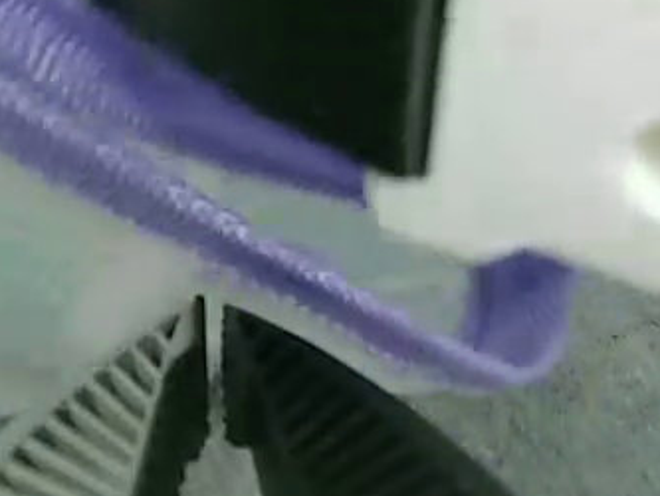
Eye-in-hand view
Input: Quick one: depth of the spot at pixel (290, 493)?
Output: Approx. 3.9in
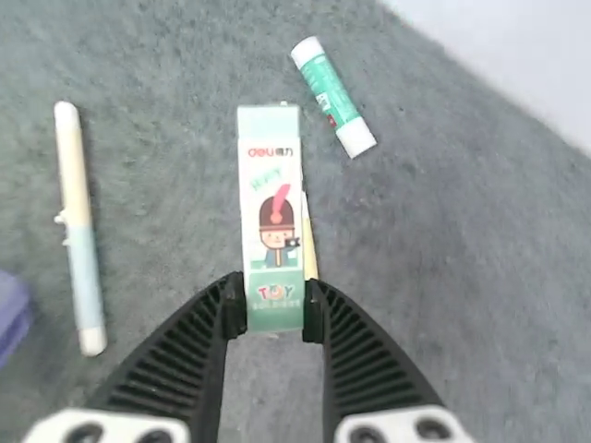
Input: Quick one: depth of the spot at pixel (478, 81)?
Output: Approx. 12.4in
